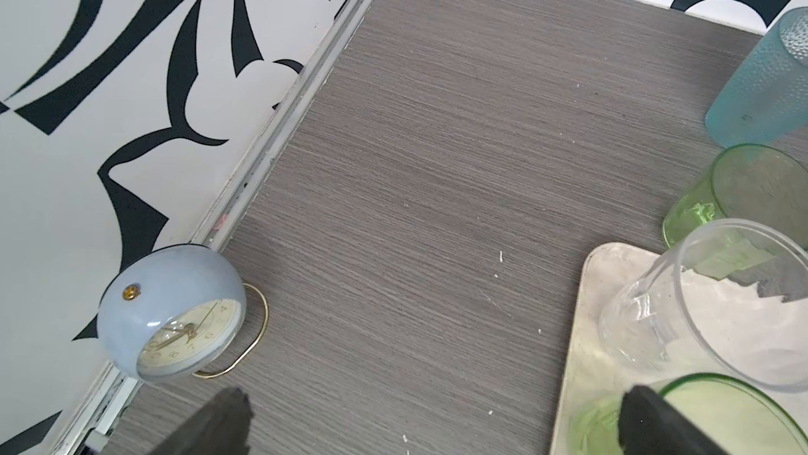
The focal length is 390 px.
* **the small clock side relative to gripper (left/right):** left
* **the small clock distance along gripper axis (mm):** 125
